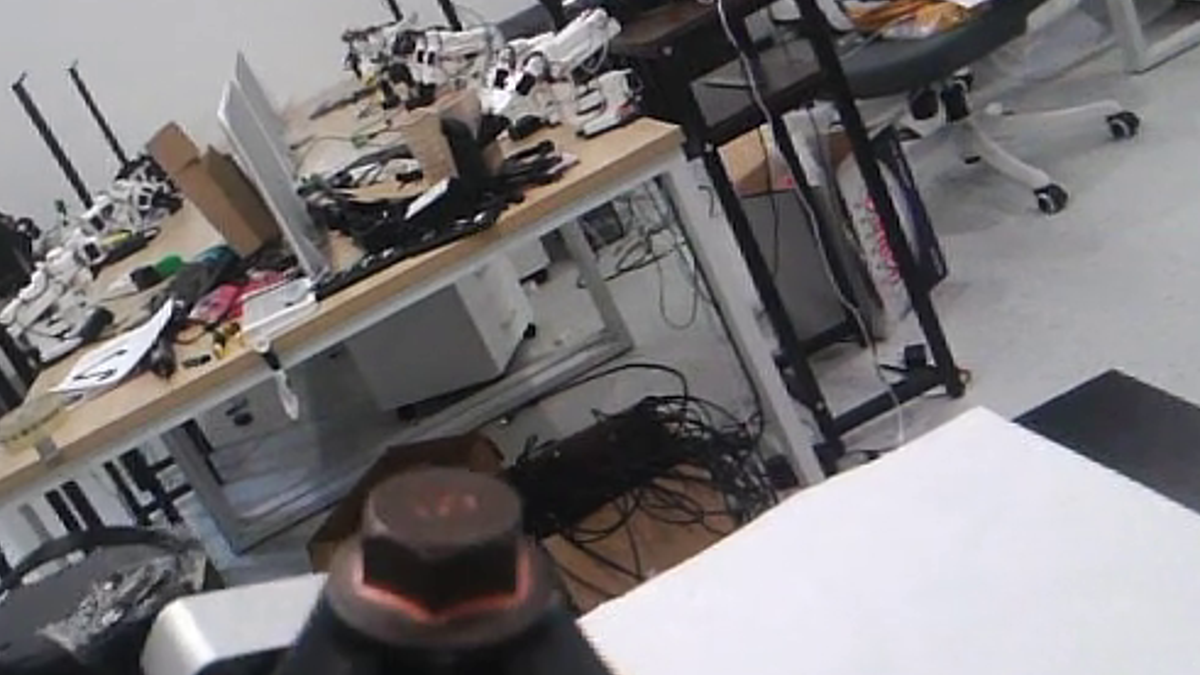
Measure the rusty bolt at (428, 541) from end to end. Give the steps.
Real span ≈ 1.4 cm
Edges: (360, 541), (521, 541)
Span in pixels = 521 − 360 = 161 px
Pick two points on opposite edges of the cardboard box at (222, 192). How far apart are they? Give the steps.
Real span ≈ 28.1 cm
Edges: (164, 127), (267, 244)
Span in pixels = √((267 − 164)² + (244 − 127)²) = 156 px
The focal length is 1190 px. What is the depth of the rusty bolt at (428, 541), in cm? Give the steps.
Distance = focal length × real span ÷ span in pixels = 1190 × 1.4 ÷ 161 = 10.3 cm
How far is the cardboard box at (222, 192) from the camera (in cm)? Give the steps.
Distance = focal length × real span ÷ span in pixels = 1190 × 28.1 ÷ 156 = 214.4 cm
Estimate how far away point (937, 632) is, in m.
0.627
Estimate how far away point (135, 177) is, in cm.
347.0
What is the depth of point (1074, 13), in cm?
335.2
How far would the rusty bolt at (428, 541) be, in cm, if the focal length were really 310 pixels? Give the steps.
Distance = focal length × real span ÷ span in pixels = 310 × 1.4 ÷ 161 = 2.7 cm
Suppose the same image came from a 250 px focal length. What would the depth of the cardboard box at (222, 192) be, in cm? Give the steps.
Distance = focal length × real span ÷ span in pixels = 250 × 28.1 ÷ 156 = 45.0 cm
